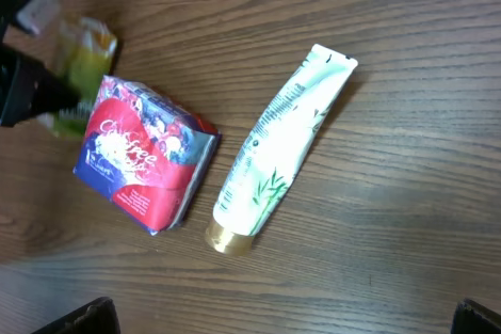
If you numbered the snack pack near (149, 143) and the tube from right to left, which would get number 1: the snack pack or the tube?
The tube.
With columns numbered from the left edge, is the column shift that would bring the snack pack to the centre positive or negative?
Positive.
